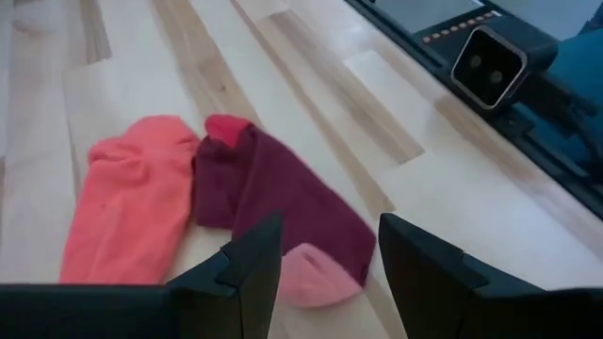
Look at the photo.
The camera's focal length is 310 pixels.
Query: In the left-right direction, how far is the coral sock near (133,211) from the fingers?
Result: left by 11.1 centimeters
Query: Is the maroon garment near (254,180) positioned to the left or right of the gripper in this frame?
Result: left
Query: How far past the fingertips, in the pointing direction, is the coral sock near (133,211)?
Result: about 6.3 centimeters
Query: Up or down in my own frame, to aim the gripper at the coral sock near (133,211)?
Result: down
